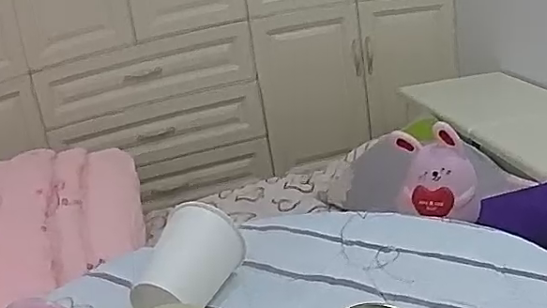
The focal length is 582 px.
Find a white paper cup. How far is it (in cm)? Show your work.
Location: (187, 256)
Opposite edges: (152, 248), (224, 284)
Span in pixels = √((224 − 152)² + (284 − 248)²) = 80 px
True span ≈ 6.3 cm
Distance from the camera = focal length × true span / span in pixels = 582 × 6.3 / 80 = 45.8 cm
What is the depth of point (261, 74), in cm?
201.4
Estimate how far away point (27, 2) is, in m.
1.621
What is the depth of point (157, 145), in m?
1.992
